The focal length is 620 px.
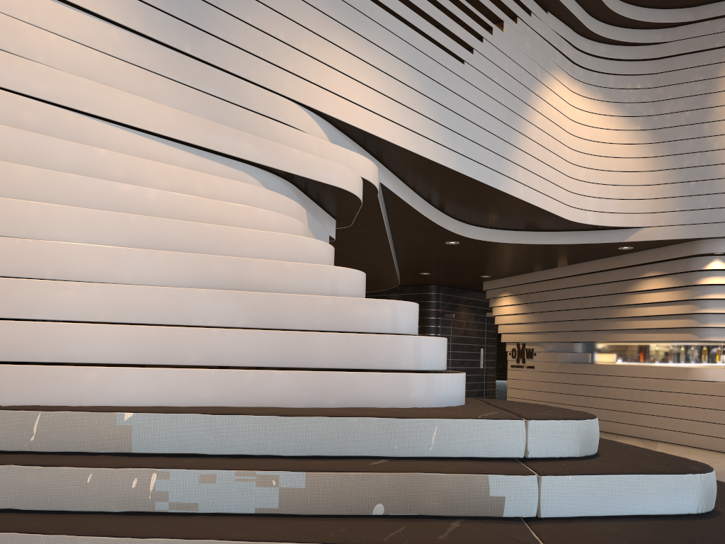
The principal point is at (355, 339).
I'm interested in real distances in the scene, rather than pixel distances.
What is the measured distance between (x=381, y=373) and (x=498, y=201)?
15.3 ft

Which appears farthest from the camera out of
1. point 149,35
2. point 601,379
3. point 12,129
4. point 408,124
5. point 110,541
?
point 601,379

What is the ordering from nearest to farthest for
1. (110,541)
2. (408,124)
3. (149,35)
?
(110,541) → (149,35) → (408,124)

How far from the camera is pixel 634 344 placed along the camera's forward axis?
9.85 meters

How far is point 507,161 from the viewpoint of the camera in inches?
259

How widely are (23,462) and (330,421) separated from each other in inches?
44.8

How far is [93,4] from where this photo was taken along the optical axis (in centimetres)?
323

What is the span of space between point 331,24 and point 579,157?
4492 mm

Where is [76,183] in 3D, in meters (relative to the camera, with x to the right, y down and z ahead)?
(-1.33, -0.75, 2.99)

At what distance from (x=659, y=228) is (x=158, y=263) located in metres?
7.02

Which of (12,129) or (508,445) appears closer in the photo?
(508,445)

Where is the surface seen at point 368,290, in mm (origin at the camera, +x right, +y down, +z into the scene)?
(292, -1073, 13728)

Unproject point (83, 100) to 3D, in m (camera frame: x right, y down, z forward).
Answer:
(-1.38, -1.21, 3.16)

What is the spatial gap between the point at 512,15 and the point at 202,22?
4.35 metres

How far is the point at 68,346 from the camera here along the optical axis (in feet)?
8.69

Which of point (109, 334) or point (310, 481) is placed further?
point (109, 334)

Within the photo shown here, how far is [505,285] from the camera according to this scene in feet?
39.9

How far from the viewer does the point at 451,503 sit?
7.58 feet

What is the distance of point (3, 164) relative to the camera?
110 inches

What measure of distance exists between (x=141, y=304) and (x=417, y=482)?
1447 millimetres

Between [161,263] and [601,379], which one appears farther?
[601,379]

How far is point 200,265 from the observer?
9.83 ft

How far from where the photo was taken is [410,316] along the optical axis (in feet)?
10.6
